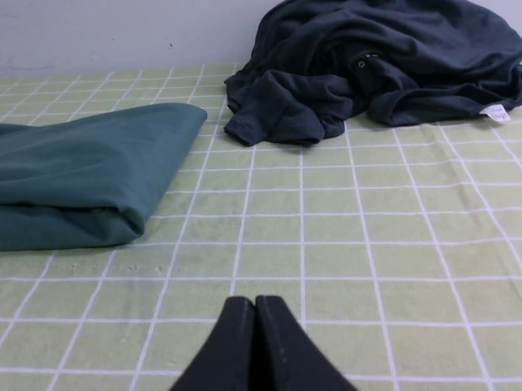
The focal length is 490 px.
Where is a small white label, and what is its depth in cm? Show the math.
Pixel: (495, 112)
Edges: (480, 113), (507, 113)
Size in pixels = 507 - 480 = 27 px
True size: about 2.6 cm
Depth = focal length * true size / size in pixels = 490 * 2.6 / 27 = 47.2 cm
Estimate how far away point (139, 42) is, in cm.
74.9
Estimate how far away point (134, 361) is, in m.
0.293
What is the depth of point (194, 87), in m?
0.675
